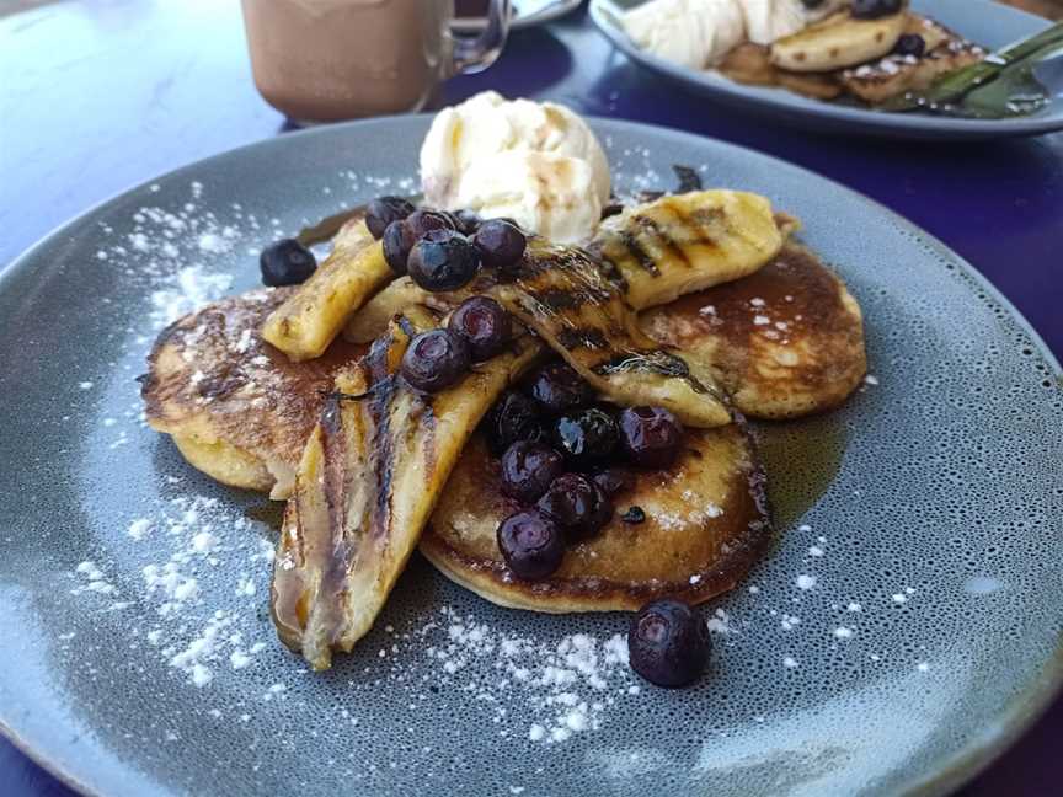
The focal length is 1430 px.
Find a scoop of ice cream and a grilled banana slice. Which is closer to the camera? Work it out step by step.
Scoop of ice cream: pixel (517, 165), depth ≈ 45.5 cm
Grilled banana slice: pixel (580, 331), depth ≈ 38.6 cm
Comparison: 38.6 < 45.5
Closer to the camera: grilled banana slice
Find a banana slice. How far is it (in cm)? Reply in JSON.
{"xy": [373, 487], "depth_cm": 35.2}
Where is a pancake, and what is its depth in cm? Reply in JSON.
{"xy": [620, 555], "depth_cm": 35.8}
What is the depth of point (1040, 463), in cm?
38.6
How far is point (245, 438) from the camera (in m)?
0.382
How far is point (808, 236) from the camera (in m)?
0.488
